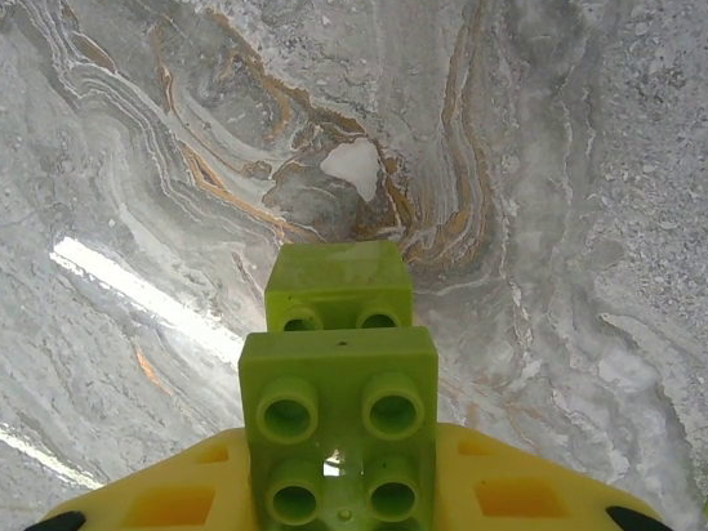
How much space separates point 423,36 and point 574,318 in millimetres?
117

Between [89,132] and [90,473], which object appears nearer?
[89,132]

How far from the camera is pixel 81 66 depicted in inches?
6.38

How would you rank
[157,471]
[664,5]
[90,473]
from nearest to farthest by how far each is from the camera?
1. [157,471]
2. [664,5]
3. [90,473]

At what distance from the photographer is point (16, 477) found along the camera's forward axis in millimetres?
208

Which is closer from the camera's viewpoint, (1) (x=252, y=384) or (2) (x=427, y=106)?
(1) (x=252, y=384)

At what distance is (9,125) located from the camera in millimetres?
167

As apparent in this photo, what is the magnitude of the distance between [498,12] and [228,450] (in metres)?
0.15

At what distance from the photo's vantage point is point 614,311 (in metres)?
0.19

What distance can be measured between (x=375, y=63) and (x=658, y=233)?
0.12 meters

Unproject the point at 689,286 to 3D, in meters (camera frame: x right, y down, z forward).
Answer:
(0.125, 0.008, 0.191)

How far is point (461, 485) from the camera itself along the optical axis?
0.07 m

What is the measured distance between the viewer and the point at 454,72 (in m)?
0.17

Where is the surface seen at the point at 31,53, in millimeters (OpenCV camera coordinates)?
(-106, -70, 160)

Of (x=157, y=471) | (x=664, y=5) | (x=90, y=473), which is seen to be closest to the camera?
(x=157, y=471)

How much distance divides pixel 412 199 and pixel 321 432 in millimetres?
112

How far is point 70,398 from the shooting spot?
198mm

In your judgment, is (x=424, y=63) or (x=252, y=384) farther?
(x=424, y=63)

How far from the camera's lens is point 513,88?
0.17 m

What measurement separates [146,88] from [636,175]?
171 mm

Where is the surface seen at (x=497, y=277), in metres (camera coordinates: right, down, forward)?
(0.053, 0.005, 0.188)

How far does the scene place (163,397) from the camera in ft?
0.65

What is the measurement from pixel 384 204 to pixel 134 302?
0.10m
